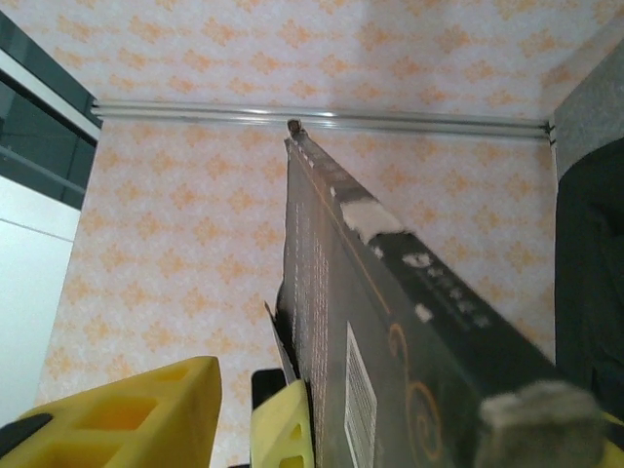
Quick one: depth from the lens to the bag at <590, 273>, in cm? 37.7
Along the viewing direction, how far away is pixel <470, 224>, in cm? 73.9
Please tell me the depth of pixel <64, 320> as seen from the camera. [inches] 29.7
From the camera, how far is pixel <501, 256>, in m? 0.719
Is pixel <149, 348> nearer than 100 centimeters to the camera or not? Yes.
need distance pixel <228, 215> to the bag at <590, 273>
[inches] 24.0
